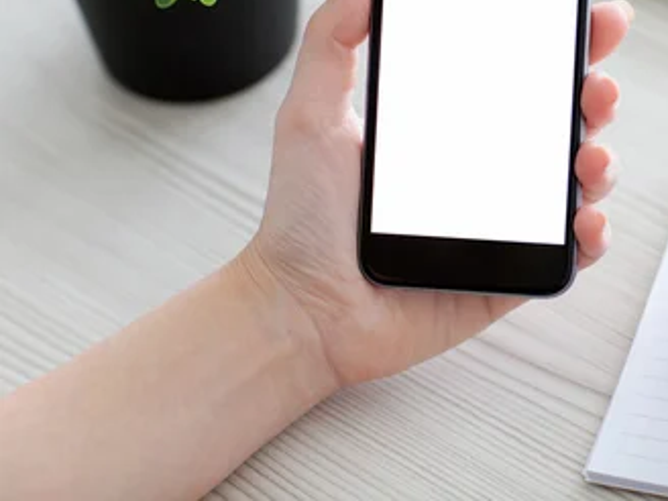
Q1. I'd like the distance from the camera to the black flower pot. (in inches) Tell me briefly.
A1. Roughly 36.9 inches from the viewpoint.

Q2. Give me the depth of pixel (481, 141). (in inches) Answer in a sentence.
A2. Its depth is about 33.4 inches.

Q3. Estimate the distance between the camera and pixel (17, 359). (in inches) Tell me briefly.
A3. Close to 34.9 inches.

Q4. Pixel (251, 314) — depth (inches)? Answer in a sentence.
A4. It's about 34.1 inches away.

Q5. Pixel (510, 218) — depth (inches)? Answer in a sentence.
A5. I'd estimate 33.1 inches.

